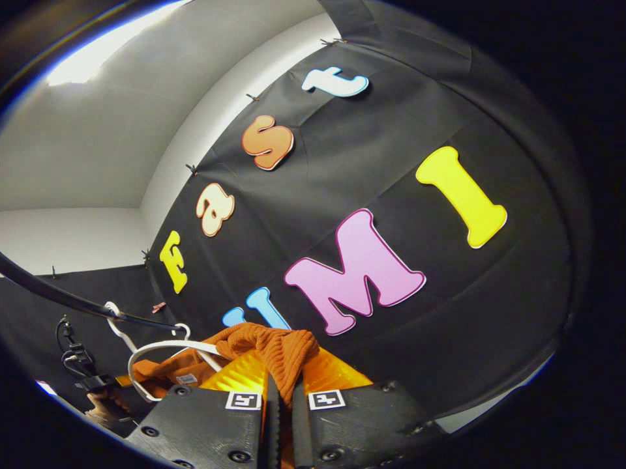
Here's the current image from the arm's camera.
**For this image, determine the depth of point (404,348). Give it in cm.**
47 cm

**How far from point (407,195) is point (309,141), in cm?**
38 cm

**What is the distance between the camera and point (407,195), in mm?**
509 mm

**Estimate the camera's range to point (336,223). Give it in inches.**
24 in

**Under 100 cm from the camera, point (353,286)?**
Yes

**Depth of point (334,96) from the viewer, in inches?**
24 in

